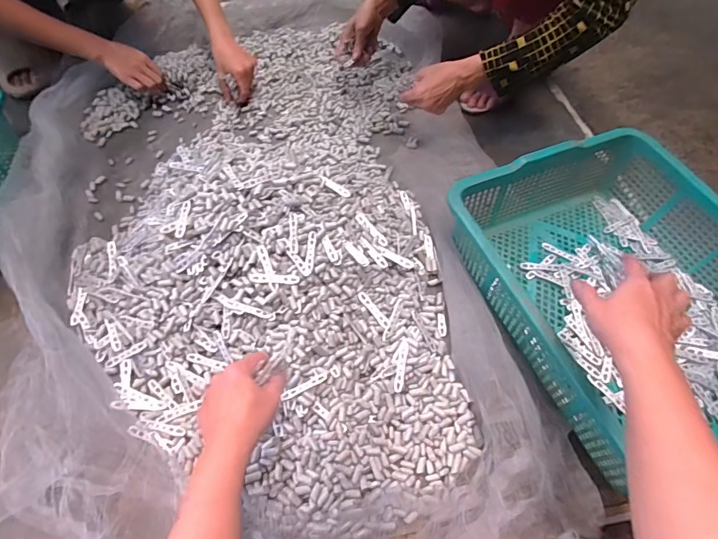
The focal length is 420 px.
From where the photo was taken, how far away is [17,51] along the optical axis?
93.7 cm

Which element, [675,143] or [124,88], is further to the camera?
[675,143]

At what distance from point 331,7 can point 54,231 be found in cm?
87.1

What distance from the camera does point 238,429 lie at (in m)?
0.378

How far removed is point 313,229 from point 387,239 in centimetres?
12.3

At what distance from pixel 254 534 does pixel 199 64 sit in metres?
0.949

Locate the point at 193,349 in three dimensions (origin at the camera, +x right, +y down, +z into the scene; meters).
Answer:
(-0.240, 0.116, 0.608)

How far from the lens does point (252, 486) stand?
50.9cm

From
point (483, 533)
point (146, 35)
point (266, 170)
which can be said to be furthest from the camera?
point (146, 35)

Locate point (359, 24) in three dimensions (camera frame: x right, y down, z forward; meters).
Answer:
(0.002, -0.483, 0.830)

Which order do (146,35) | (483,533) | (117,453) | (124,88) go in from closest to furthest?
(483,533)
(117,453)
(124,88)
(146,35)

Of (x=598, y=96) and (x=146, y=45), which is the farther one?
(x=598, y=96)

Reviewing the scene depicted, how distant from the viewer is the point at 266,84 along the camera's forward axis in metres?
0.944

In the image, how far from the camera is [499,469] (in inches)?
18.17

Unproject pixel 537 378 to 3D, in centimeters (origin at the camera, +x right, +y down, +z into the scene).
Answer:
(25.3, 15.4, 59.5)

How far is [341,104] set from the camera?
35.31 inches

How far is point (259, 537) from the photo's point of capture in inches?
17.68

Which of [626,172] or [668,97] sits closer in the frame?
[626,172]

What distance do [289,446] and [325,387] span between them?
0.087m

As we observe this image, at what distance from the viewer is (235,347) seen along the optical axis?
59.6 cm

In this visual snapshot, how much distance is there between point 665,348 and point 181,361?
572 mm

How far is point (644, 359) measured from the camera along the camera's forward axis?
0.343 meters

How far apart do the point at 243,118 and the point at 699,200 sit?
84.0cm
